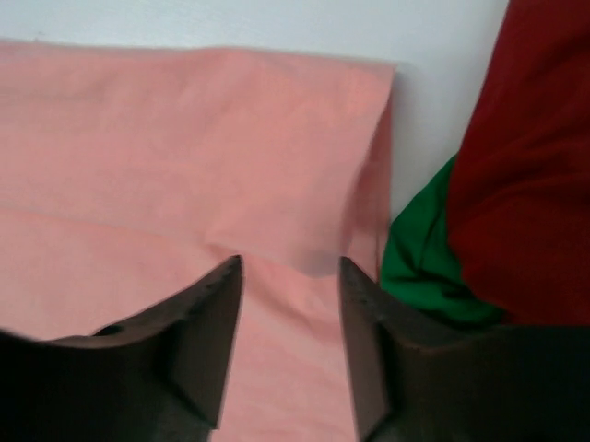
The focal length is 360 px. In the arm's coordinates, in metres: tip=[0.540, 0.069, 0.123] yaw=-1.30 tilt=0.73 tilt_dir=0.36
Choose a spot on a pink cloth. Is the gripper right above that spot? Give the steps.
Pink cloth: at (152, 165)
Going straight down, the gripper lands at: (308, 223)
Gap right in the image ~ -0.108 m
Gap up in the image ~ 0.039 m
Image right, in the arm's axes = (cos(yaw), sin(yaw)) = (cos(-1.30), sin(-1.30)) = (0.267, -0.964)
Image up, in the arm's axes = (-sin(yaw), cos(yaw)) = (0.964, 0.267)
Move = gap right * image right + gap up * image up = -0.108 * (0.267, -0.964) + 0.039 * (0.964, 0.267) = (0.009, 0.115) m
New position = tip + move = (0.540, 0.069) + (0.009, 0.115) = (0.549, 0.184) m
Length of the move = sqrt(0.009**2 + 0.115**2) = 0.115 m
Lined up (within 0.02 m)? 0.115 >= 0.02, so no
